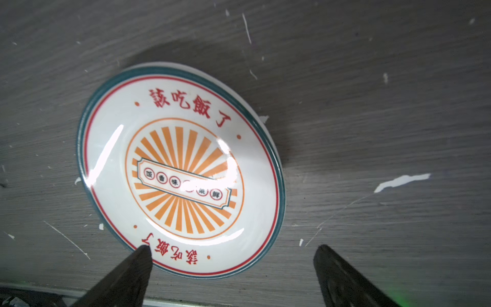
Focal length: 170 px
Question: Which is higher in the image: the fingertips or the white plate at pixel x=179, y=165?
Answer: the white plate at pixel x=179, y=165

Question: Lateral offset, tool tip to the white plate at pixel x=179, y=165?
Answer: left by 0.047 metres

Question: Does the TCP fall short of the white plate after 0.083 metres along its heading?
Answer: no

